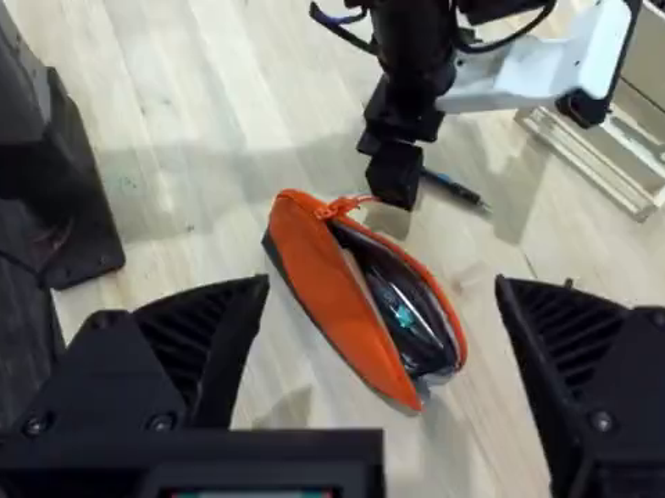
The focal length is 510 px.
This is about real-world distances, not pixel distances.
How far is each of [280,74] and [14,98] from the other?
282 mm

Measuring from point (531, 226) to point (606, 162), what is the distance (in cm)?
11.8

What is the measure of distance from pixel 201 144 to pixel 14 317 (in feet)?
3.757

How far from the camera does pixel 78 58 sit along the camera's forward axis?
1.923 feet

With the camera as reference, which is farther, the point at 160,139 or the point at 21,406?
the point at 21,406

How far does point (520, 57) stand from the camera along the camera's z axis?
0.370m

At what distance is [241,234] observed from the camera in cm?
53.0

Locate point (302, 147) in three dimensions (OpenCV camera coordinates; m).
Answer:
(-0.032, -0.112, 0.562)

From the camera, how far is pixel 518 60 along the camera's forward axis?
0.369m

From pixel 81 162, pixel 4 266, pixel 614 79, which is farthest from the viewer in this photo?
pixel 4 266

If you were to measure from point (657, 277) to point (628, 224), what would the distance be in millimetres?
65

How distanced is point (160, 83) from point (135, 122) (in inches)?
2.14

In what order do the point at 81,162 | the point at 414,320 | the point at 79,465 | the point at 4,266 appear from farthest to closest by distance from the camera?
the point at 4,266 > the point at 81,162 > the point at 414,320 > the point at 79,465

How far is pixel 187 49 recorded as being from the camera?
0.595m

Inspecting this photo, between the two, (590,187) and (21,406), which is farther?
(21,406)

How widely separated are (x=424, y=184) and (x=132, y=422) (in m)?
0.471

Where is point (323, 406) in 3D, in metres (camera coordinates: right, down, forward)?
(-0.008, 0.148, 0.481)

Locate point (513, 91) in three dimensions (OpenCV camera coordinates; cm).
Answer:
(13.3, -11.6, 36.0)

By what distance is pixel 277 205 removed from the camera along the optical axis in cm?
47.6

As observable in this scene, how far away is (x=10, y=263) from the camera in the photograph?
4.791 ft

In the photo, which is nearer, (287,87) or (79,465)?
(79,465)

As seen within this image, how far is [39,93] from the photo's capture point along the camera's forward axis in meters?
0.415

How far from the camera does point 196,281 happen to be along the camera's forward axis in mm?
514
